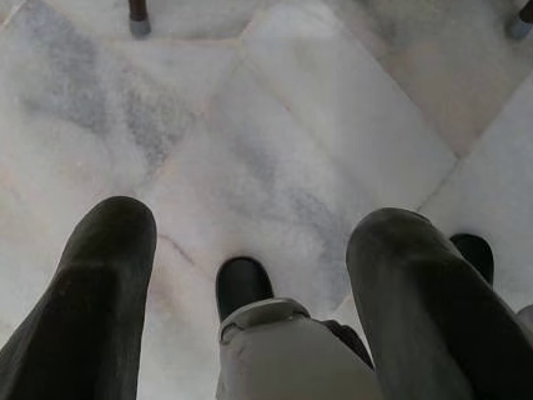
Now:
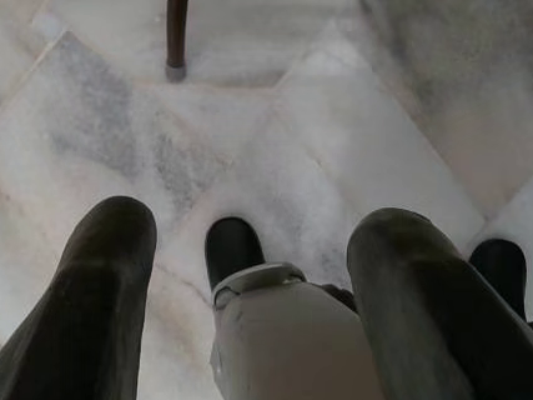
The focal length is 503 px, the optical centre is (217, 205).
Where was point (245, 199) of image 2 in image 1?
[216, 149]
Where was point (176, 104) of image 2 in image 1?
[143, 59]
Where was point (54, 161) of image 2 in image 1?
[24, 123]
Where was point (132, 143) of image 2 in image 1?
[102, 100]
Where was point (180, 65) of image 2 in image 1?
[142, 20]
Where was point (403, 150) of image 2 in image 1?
[371, 93]
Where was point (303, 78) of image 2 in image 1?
[268, 27]
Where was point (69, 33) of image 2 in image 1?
out of view
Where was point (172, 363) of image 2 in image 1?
[153, 318]
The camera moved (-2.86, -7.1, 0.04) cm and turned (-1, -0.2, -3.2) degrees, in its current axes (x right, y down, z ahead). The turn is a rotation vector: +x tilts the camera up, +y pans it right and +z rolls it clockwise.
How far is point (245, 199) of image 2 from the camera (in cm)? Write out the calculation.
In image 1: (216, 149)
Lens distortion: small
Without the rotation = (216, 149) rotated by (1, 0.2, 3.2) degrees = (221, 140)
Parallax in y = 140 - 199 = -59 px
Pixels from centre = 140 - 205 = -65 px
Depth = (focal length * move down - pixels from centre * move ahead) / parallax = (503 * (-7.1) - (-65) * 0.04) / (-59) = (-3571.3 - (-2.6)) / (-59) = -3568.7 / (-59) = 60.5 cm
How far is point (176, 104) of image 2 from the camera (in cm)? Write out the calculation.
In image 1: (143, 59)
Lens distortion: small
Without the rotation = (143, 59) rotated by (1, 0.2, 3.2) degrees = (153, 46)
Parallax in y = 46 - 104 = -58 px
Pixels from centre = 46 - 205 = -159 px
Depth = (focal length * move down - pixels from centre * move ahead) / parallax = (503 * (-7.1) - (-159) * 0.04) / (-58) = (-3571.3 - (-6.36)) / (-58) = -3564.94 / (-58) = 61.5 cm
